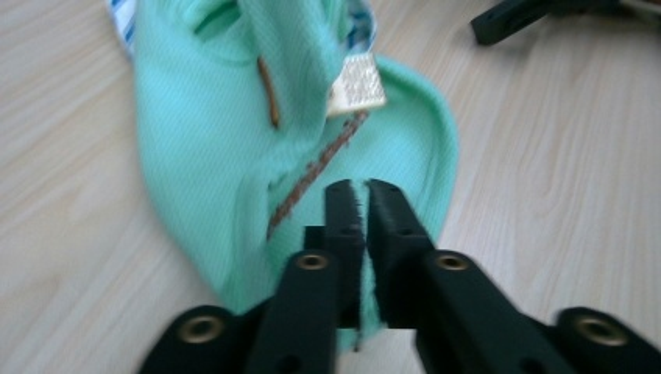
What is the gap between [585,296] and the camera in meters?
0.16

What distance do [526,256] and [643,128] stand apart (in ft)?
0.46

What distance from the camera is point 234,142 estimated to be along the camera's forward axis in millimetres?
152

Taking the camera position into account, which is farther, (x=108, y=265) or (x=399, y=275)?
(x=108, y=265)

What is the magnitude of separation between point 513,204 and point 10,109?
246 mm

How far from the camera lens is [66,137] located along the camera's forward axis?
15.3cm

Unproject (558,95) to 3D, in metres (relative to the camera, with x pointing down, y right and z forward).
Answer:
(-0.059, 0.147, 0.217)

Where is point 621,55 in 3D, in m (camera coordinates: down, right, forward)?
(-0.098, 0.215, 0.249)

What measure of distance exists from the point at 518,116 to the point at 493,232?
83 mm

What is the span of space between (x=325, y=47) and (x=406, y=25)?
13.7 centimetres

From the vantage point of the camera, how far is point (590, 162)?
19.5 centimetres

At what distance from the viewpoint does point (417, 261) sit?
76 millimetres

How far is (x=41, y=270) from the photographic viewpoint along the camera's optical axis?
0.13 metres

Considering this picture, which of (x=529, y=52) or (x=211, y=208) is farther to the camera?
(x=529, y=52)

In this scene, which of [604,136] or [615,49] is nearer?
[604,136]

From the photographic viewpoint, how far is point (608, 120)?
8.41 inches

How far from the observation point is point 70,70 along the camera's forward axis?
6.67 inches

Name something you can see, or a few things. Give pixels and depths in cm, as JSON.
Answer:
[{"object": "green fabric", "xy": [209, 133], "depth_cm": 15.1}, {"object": "white label", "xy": [357, 83], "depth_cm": 14.3}]
